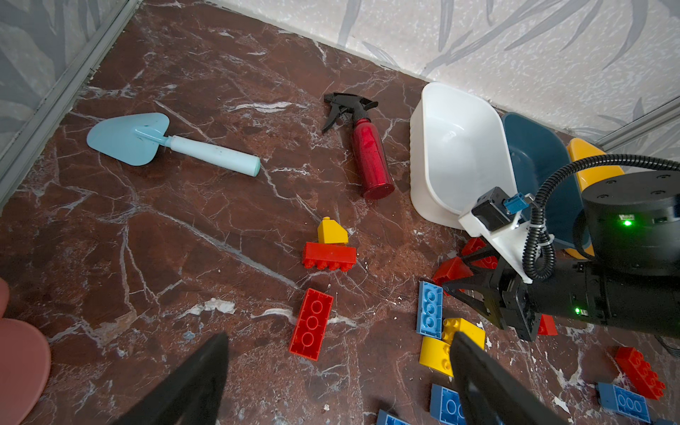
Q: Suppose someone mistakenly exchanged the positions of the light-blue trowel and the yellow sloped lego at column 435, row 350. Would the yellow sloped lego at column 435, row 350 end up on the left or right of the light-blue trowel from this camera's view?
A: Left.
Q: To have a horizontal scan of the image reach the yellow sloped lego at column 435, row 350 before the light-blue trowel, should it begin at the right or left edge?
A: Right.
